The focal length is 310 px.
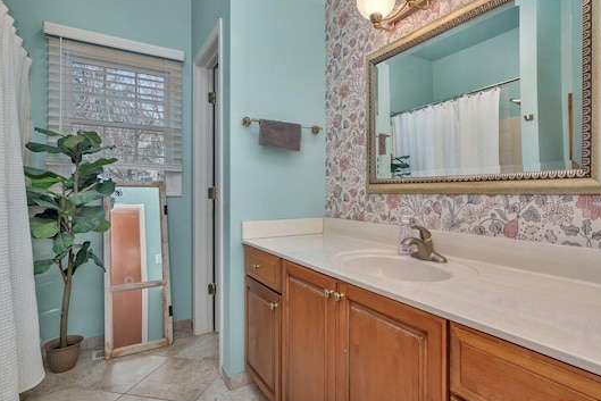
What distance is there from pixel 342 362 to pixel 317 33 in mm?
1954

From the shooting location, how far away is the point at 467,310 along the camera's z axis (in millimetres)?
690

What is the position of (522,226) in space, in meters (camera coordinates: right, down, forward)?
(0.79, 0.09, 1.05)

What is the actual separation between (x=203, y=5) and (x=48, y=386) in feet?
8.54

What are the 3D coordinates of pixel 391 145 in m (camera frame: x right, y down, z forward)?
(0.49, -0.29, 1.63)

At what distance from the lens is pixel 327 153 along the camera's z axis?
209 centimetres

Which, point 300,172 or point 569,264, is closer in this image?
point 569,264

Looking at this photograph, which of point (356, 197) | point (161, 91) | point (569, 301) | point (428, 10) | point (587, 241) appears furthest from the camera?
point (161, 91)

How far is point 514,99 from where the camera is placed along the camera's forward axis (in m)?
1.09

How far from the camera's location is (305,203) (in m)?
2.02

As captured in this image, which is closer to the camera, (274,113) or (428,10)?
(428,10)

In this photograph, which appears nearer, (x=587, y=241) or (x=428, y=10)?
(x=587, y=241)

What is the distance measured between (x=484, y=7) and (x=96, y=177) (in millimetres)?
2312

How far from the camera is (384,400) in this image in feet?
2.88

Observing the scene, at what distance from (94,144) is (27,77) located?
0.66m

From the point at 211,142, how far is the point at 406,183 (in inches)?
65.5

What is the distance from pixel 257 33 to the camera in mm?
1878

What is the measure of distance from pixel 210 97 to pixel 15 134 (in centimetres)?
125

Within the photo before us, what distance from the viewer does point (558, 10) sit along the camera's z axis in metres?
0.96

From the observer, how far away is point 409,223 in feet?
4.50

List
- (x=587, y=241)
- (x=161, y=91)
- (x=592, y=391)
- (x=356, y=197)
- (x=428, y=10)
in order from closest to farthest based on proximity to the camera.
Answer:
1. (x=592, y=391)
2. (x=587, y=241)
3. (x=428, y=10)
4. (x=356, y=197)
5. (x=161, y=91)

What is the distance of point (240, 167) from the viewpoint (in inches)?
72.0

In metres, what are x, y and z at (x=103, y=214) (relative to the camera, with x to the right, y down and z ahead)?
(-1.20, 0.08, 2.02)
